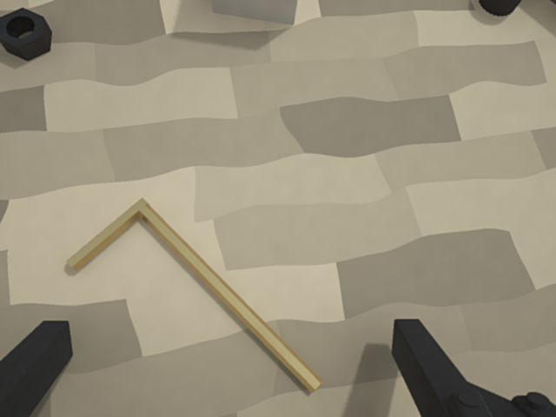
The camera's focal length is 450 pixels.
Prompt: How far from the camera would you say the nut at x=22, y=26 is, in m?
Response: 0.176

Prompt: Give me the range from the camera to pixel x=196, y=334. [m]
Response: 0.146

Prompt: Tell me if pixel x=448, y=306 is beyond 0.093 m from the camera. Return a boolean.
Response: true

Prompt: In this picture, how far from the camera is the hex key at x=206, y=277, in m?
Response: 0.148

